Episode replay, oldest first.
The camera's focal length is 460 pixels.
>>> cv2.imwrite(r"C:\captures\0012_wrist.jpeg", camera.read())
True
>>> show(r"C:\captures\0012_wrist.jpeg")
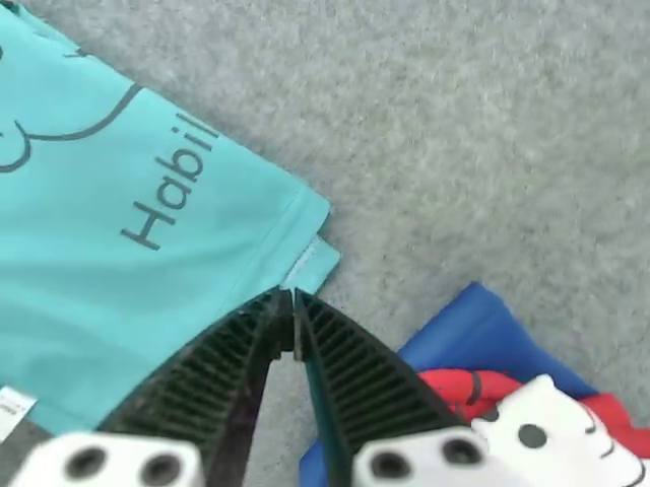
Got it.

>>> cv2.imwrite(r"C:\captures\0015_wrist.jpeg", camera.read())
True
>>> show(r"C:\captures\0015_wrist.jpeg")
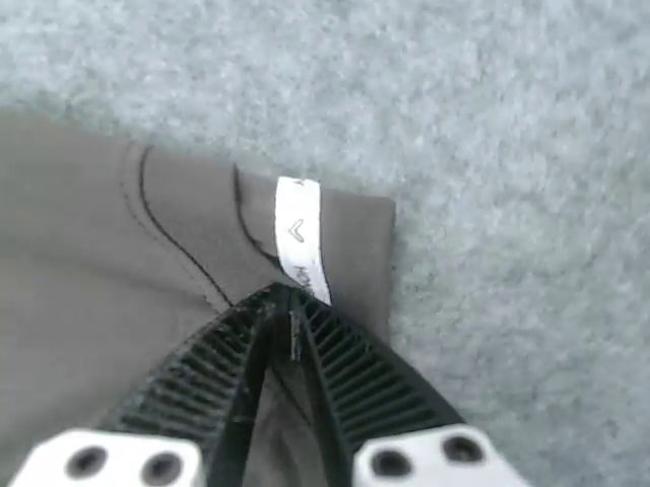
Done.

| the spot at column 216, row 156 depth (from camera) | 0.117 m |
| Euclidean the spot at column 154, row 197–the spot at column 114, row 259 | 0.021 m |
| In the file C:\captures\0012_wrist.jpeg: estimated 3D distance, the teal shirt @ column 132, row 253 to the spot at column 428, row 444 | 0.156 m |
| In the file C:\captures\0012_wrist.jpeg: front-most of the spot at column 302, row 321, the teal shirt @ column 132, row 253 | the spot at column 302, row 321 |
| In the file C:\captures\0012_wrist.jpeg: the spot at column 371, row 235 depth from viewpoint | 0.225 m |
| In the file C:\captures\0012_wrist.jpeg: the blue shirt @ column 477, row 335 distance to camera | 0.215 m |
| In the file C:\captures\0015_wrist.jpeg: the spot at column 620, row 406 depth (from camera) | 0.126 m |
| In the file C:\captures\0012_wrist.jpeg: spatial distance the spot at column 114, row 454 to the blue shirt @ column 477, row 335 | 0.177 m |
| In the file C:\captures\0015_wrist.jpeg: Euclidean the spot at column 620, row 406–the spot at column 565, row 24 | 0.101 m |
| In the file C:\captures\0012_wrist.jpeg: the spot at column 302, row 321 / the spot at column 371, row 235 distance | 0.114 m |
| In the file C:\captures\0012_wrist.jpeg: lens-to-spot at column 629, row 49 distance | 0.235 m |
